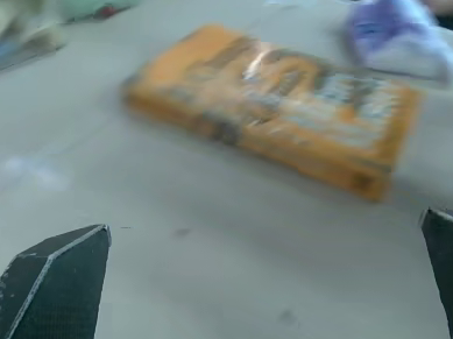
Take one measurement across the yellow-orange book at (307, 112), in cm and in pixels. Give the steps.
True size ≈ 21.5 cm
Opposite edges: (160, 57), (401, 147)
Size in the image = sqrt((401 - 160)^2 + (147 - 57)^2) = 257 px
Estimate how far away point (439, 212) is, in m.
0.09
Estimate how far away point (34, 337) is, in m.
0.07
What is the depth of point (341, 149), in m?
0.33
